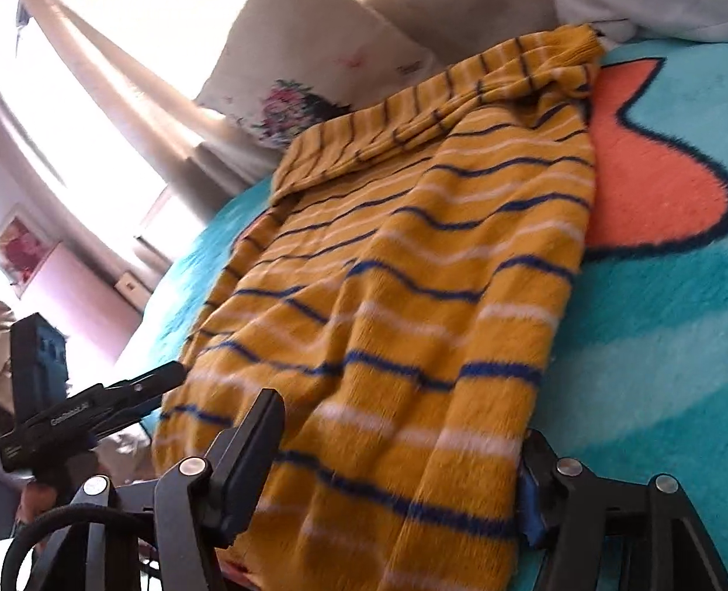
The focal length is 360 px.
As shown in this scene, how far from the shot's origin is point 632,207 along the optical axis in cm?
12.8

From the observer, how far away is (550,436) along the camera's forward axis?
98 millimetres

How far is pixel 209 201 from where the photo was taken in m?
0.809

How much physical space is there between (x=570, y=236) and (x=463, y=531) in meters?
0.103

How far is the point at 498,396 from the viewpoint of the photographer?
0.090 metres

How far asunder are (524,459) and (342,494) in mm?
59

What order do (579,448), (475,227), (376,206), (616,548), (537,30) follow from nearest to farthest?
1. (616,548)
2. (579,448)
3. (475,227)
4. (376,206)
5. (537,30)

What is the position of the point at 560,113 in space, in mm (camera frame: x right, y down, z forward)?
(132, -125, 193)

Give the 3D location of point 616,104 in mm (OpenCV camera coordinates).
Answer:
(173, -133, 175)

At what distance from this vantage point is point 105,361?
1328mm

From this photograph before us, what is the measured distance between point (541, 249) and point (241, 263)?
0.299 meters

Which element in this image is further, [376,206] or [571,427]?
[376,206]

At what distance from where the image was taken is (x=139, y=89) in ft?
1.880

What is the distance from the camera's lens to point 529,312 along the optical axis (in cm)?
10.2

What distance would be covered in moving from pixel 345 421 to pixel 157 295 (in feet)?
2.281

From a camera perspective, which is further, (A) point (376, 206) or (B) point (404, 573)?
(A) point (376, 206)

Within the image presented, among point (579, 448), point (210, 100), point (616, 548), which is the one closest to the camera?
point (616, 548)

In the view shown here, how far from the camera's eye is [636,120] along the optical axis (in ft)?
0.508

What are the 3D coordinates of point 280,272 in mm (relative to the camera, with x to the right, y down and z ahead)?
(-64, -18, 268)

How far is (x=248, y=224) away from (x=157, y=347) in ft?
0.734

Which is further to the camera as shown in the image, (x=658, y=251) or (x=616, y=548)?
(x=658, y=251)

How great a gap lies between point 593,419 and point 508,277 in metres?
0.057

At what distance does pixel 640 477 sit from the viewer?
70 millimetres
